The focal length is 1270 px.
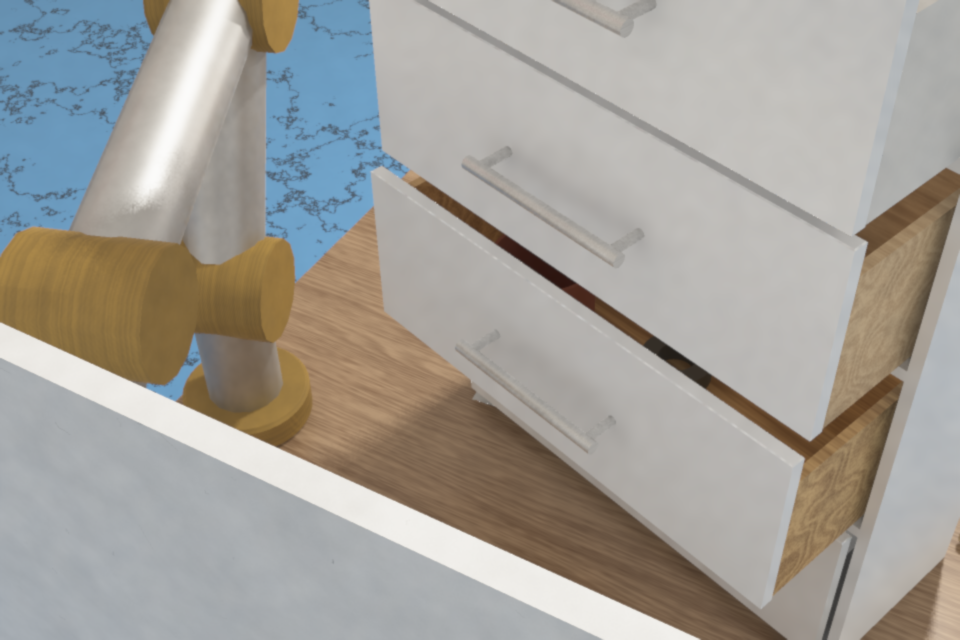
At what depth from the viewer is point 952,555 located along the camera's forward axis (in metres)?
1.159

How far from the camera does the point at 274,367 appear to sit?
125.2 centimetres

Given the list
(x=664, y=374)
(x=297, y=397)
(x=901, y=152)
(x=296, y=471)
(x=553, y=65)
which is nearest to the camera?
(x=296, y=471)

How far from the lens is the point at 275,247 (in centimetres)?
116.1

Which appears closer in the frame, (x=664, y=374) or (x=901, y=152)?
(x=901, y=152)

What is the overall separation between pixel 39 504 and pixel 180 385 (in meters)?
1.740

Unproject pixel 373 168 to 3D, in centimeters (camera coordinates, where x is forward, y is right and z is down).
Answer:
(299.9, -25.1, -35.7)

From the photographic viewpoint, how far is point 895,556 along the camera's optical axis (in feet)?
3.393

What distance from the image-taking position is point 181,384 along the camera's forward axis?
2.491 metres

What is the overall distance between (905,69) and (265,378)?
769 mm

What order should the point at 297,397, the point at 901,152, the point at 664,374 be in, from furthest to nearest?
1. the point at 297,397
2. the point at 664,374
3. the point at 901,152

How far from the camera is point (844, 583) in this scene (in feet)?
3.299

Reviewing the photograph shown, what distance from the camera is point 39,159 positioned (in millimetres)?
3052

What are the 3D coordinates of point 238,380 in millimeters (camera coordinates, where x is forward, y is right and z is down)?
(1229, -233, 58)

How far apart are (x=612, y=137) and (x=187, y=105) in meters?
0.348

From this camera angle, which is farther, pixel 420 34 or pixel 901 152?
pixel 420 34

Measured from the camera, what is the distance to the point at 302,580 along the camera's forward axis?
0.657 meters

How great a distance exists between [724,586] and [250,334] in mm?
482

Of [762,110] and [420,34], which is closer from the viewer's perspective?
[762,110]

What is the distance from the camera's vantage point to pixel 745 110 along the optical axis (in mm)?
694

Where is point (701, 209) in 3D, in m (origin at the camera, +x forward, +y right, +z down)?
(0.772, 0.134, -0.067)

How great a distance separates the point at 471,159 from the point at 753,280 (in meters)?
0.225

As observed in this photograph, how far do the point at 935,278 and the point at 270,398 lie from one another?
69.3 cm
